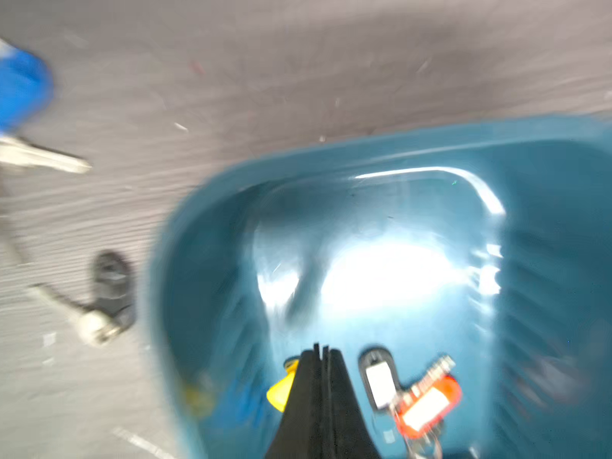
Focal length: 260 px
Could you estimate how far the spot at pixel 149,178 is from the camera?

Close to 13.5 centimeters.

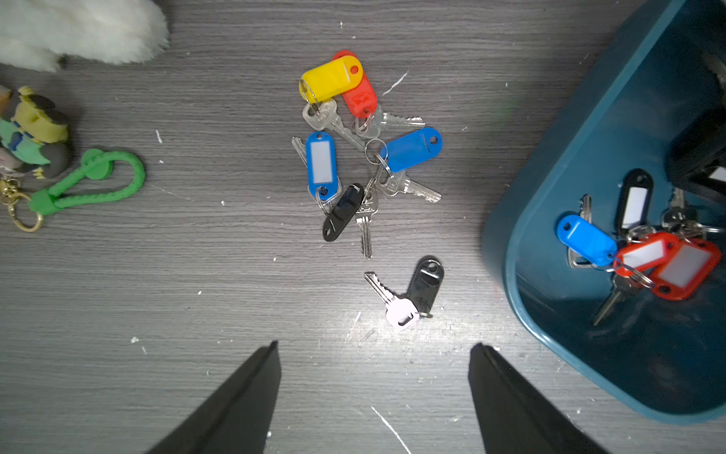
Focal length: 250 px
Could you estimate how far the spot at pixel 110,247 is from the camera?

Close to 20.6 centimeters.

